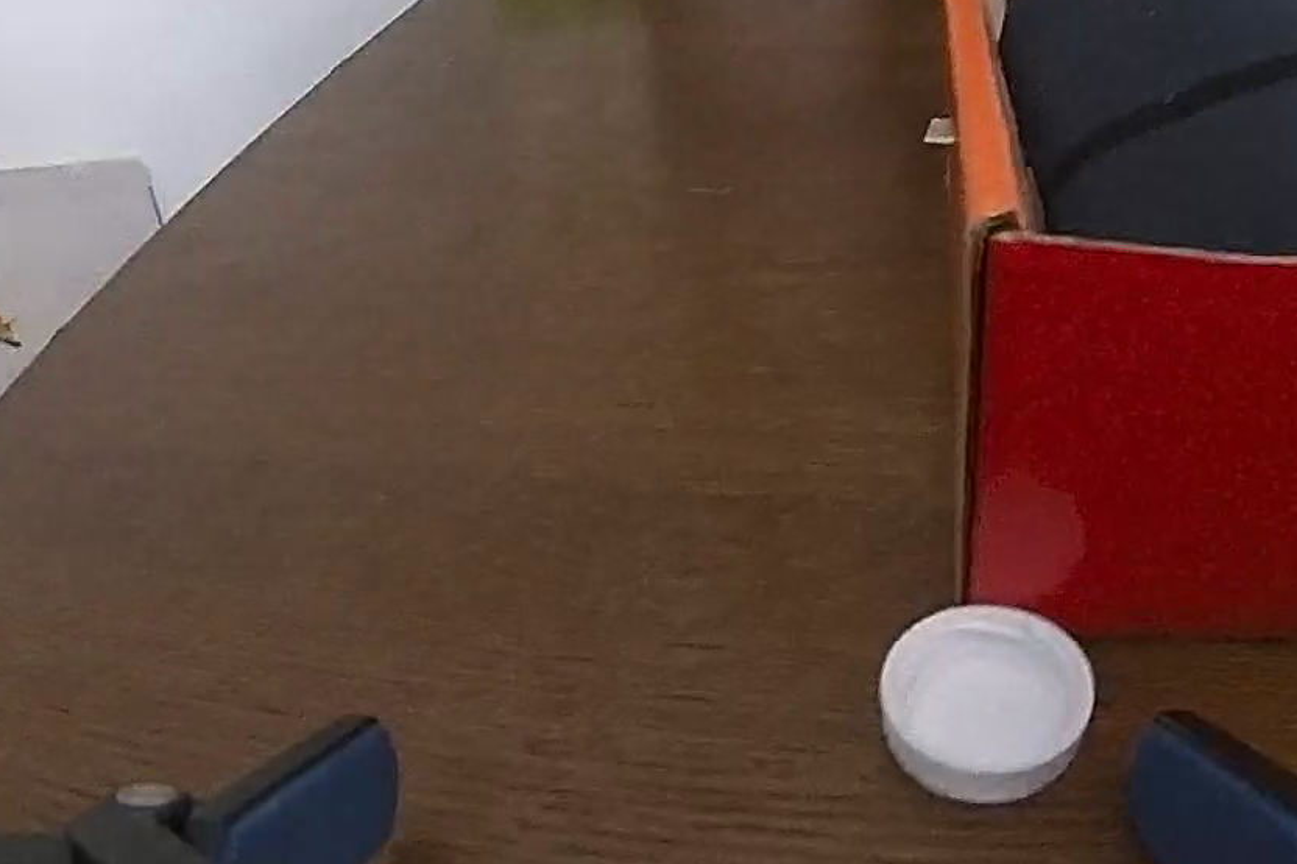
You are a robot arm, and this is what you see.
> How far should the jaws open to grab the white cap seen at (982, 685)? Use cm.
3.0 cm
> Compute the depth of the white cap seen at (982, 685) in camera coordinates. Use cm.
16.1 cm
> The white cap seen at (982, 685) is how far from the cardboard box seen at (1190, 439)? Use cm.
4.5 cm
